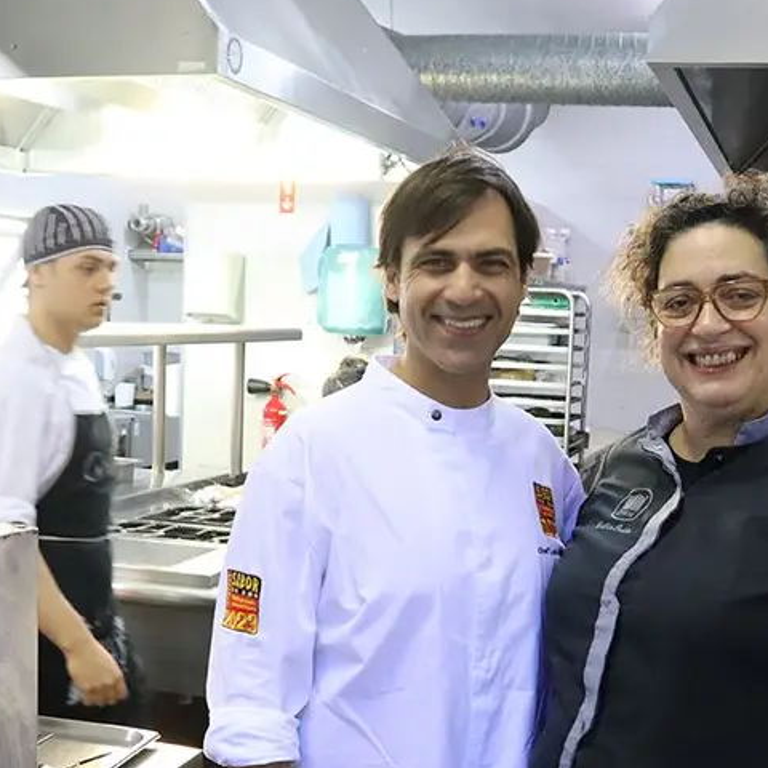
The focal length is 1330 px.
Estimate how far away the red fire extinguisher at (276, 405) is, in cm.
471.9
